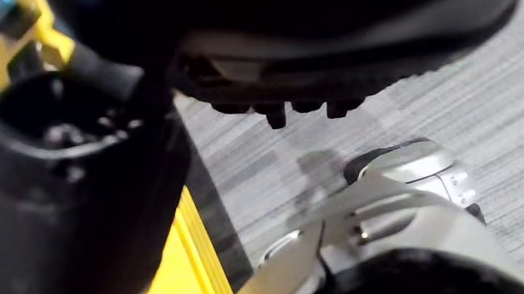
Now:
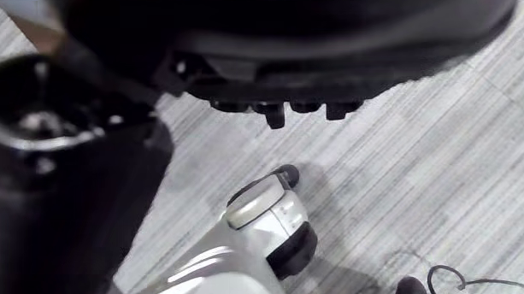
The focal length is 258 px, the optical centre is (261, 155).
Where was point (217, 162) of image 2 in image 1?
[345, 128]
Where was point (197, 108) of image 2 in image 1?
hidden
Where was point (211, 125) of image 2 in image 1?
hidden
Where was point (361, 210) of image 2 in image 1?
[514, 221]
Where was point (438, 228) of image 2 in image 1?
out of view
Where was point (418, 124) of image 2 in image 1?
out of view
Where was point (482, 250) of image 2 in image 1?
out of view
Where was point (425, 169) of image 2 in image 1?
out of view
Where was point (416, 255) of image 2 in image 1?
out of view
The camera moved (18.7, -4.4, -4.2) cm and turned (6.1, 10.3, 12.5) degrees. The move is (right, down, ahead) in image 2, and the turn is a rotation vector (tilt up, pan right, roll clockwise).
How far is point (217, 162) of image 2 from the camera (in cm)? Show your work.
Same point in image 1: (345, 128)
Lens distortion: small
With the camera's turn undone = (345, 128) rotated by (-6.1, -10.3, -12.5) degrees = (291, 144)
Shift in x = 291 − 217 = 74 px
Pixels from centre = 291 − 261 = 30 px
Depth = (focal length × move right − pixels from centre × move ahead) / shift = (258 × 18.7 − 30 × (-4.2)) / 74 = (4824.6 − (-126)) / 74 = 4950.6 / 74 = 66.9 cm
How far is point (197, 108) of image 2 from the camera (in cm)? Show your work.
Same point in image 1: hidden, so can't triangulate
Depth by eye ≈ 68.0 cm
